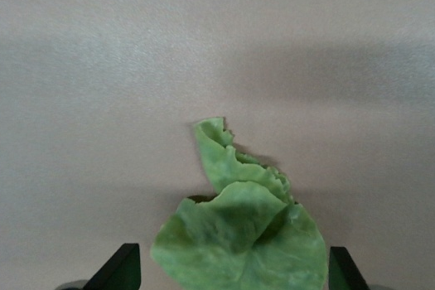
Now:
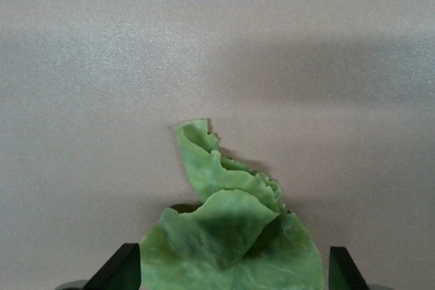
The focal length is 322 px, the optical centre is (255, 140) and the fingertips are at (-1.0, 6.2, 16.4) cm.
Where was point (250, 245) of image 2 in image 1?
[260, 232]
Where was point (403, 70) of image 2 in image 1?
[401, 74]
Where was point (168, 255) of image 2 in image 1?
[185, 241]
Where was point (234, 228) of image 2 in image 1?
[246, 216]
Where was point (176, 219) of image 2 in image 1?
[193, 208]
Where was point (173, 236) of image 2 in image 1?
[190, 224]
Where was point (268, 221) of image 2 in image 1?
[278, 211]
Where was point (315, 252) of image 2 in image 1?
[319, 239]
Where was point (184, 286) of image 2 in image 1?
[200, 270]
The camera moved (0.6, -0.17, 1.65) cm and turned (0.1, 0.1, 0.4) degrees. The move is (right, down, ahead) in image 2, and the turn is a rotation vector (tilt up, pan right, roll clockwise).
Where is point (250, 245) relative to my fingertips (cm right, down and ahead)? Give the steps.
Same point in image 1: (260, 232)
Lens distortion: small
Corrected for the turn = (260, 232) rotated by (-0.1, -0.1, -0.4) degrees = (260, 233)
Parallax in y = 233 - 245 = -12 px
Pixels from centre = 233 - 140 = 93 px
Depth = (focal length * move down - pixels from centre * move ahead) / parallax = (322 * (-0.17) - 93 * 1.65) / (-12) = (-54.74 - 153.45) / (-12) = -208.19 / (-12) = 17.3 cm
Right of the camera = (x - centre x) * depth / focal length = (250 - 255) * 17.3 / 322 = -0.3 cm
Down from the camera = (y - centre y) * depth / focal length = (245 - 140) * 17.3 / 322 = 5.6 cm
Offset = (right, down, depth) - fingertips = (-0.3, 5.6, 17.3) - (-1.0, 6.2, 16.4) = (0.7, -0.6, 0.9) cm
Between the fingers? maybe
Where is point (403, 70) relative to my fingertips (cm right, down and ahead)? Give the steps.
Same point in image 1: (401, 74)
Lens distortion: small
Corrected for the turn = (401, 74) rotated by (-0.1, -0.1, -0.4) degrees = (400, 74)
Parallax in y = 74 - 70 = 4 px, too small to triangulate
Depth by eye ≈ 16.0 cm
Right of the camera = (x - centre x) * depth / focal length = (403 - 255) * 16.0 / 322 = 7.4 cm
Down from the camera = (y - centre y) * depth / focal length = (70 - 140) * 16.0 / 322 = -3.5 cm
Offset = (right, down, depth) - fingertips = (7.4, -3.5, 16.0) - (-1.0, 6.2, 16.4) = (8.4, -9.7, -0.4) cm
Between the fingers? no
